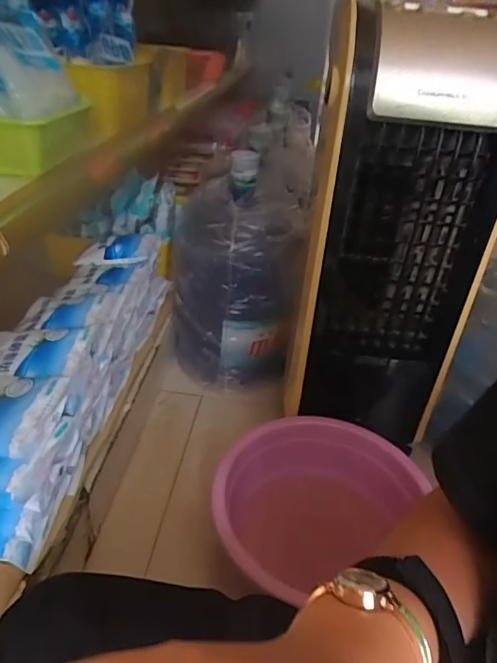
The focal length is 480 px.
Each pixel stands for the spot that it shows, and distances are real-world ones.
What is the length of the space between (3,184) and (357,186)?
0.47 m

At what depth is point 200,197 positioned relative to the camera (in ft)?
3.41

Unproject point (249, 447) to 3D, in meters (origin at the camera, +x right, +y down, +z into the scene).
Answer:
(0.002, 0.195, 0.800)

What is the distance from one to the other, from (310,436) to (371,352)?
184mm

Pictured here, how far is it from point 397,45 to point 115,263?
630 millimetres

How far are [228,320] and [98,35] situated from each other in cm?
54.6

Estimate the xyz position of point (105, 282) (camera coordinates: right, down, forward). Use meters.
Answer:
(-0.262, -0.090, 0.874)

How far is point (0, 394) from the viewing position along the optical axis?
580mm

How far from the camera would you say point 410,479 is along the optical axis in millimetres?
804

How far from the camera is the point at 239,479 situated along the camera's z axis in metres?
0.79

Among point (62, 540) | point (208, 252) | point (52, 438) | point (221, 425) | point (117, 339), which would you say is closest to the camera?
point (52, 438)

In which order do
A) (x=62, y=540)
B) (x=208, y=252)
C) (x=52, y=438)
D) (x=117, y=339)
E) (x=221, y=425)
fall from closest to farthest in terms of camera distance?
1. (x=52, y=438)
2. (x=62, y=540)
3. (x=117, y=339)
4. (x=208, y=252)
5. (x=221, y=425)

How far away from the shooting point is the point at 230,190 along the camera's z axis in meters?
0.95

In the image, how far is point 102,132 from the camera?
0.91m

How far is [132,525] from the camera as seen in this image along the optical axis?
32.22 inches

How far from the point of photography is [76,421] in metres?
0.60

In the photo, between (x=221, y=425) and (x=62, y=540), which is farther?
(x=221, y=425)

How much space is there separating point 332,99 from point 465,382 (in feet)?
1.75

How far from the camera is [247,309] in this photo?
0.99m

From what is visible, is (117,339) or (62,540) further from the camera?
(117,339)

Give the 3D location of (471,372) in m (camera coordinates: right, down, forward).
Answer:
(0.387, 0.072, 0.827)

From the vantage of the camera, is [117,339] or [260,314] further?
[260,314]

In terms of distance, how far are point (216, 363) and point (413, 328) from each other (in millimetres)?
426
